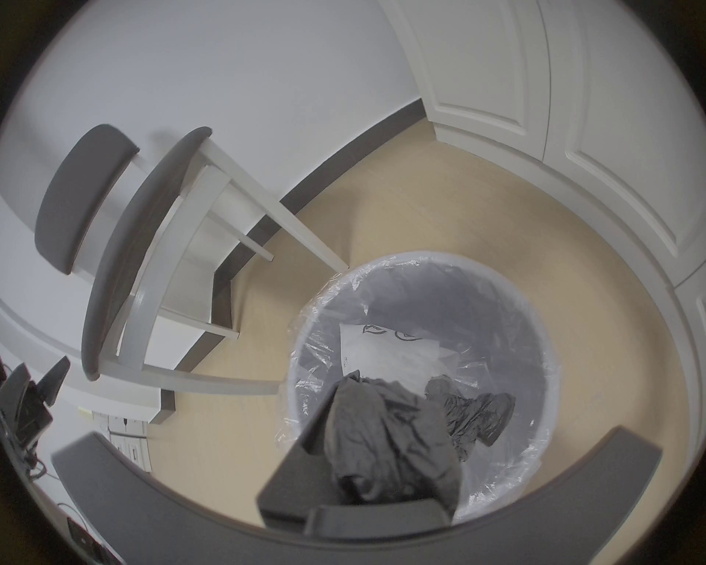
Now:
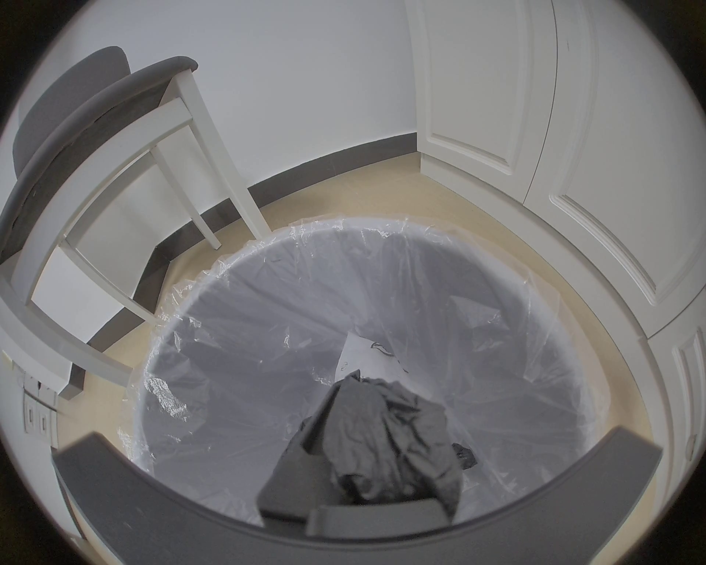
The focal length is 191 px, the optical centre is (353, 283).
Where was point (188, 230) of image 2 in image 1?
[239, 251]
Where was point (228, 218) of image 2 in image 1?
[271, 230]
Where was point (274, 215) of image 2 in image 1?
[312, 217]
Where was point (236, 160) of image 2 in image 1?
[262, 179]
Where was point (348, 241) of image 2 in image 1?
[400, 270]
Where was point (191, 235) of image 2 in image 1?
[243, 254]
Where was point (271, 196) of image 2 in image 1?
[303, 200]
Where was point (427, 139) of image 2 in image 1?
[435, 108]
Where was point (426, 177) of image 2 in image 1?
[444, 144]
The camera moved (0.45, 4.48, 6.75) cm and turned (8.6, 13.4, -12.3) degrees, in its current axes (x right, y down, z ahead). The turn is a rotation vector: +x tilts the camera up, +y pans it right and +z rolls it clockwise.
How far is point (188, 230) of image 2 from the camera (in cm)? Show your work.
Same point in image 1: (239, 251)
Lens distortion: too large to triangulate
Depth by eye ≈ 58.1 cm
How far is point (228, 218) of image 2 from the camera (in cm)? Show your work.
Same point in image 1: (271, 230)
Lens distortion: too large to triangulate
Depth by eye ≈ 63.7 cm
